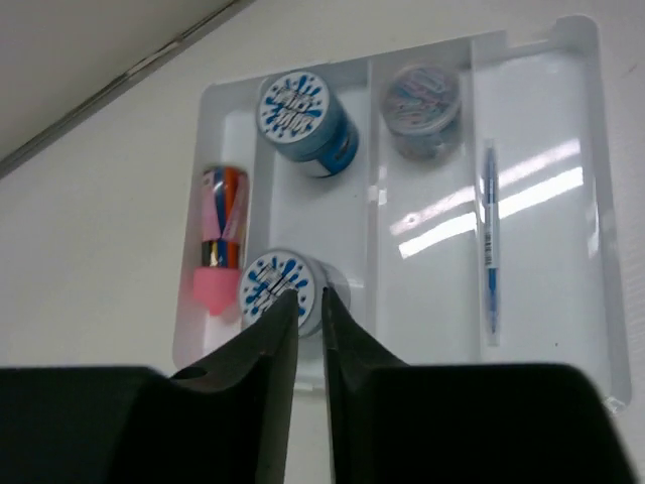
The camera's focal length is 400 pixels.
Question: How far does the grey jar at (423, 106) sit from the blue pen at (489, 242) in inches?
Answer: 4.3 inches

Question: Depth reading at the grey jar at (423, 106) in inches?
Answer: 11.2 inches

Question: Okay, the blue pen at (489, 242) versus the spot at (215, 375): which one's closer to the camera?
Answer: the spot at (215, 375)

Question: Which sits closer to the camera, the spot at (512, 261) or the spot at (334, 18), in this frame?
Answer: the spot at (512, 261)

Question: From this vantage point, how far off is the spot at (192, 374) in inches?
Answer: 2.8 inches

Question: Report the point-to-point distance between the spot at (629, 334) and the spot at (334, 18). [inches]
Answer: 14.3 inches

